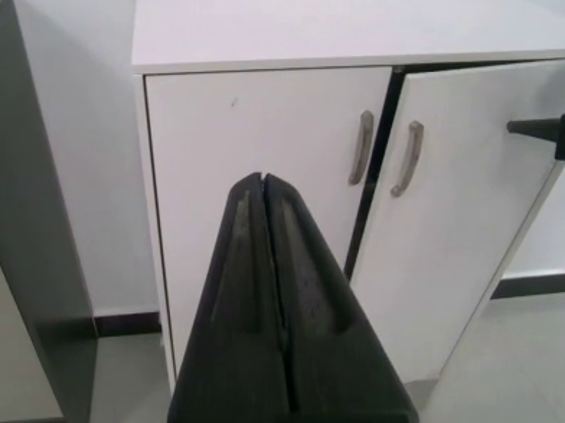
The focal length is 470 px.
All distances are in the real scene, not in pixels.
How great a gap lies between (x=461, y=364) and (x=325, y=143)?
68.7 cm

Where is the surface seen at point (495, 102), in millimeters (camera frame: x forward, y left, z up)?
(478, -202, 105)

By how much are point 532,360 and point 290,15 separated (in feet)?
2.756

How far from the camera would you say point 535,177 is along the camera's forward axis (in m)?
0.560

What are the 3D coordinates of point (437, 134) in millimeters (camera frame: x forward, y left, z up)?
(487, -152, 77)

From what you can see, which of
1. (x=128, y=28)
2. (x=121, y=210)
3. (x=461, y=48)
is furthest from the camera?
(x=121, y=210)

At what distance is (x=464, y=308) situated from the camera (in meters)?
0.695

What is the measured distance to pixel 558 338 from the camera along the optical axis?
1015 mm

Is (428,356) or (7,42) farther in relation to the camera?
(428,356)

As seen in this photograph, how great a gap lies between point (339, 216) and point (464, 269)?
22.2 centimetres

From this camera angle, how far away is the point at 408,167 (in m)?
0.499

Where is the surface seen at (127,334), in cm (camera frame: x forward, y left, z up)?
(91.5, 31.3, -24.9)

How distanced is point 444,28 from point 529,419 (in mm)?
741

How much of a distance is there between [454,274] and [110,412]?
612 mm

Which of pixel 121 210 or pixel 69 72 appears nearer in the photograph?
pixel 69 72

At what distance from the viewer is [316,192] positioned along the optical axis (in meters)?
0.493

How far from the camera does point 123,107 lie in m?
0.628

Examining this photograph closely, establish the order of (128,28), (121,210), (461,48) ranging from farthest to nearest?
(121,210) → (128,28) → (461,48)

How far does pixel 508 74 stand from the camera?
461 mm

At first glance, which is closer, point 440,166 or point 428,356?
point 440,166

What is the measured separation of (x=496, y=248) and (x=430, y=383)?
299mm

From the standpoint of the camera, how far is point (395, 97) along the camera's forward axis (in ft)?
1.502

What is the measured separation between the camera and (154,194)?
454 millimetres
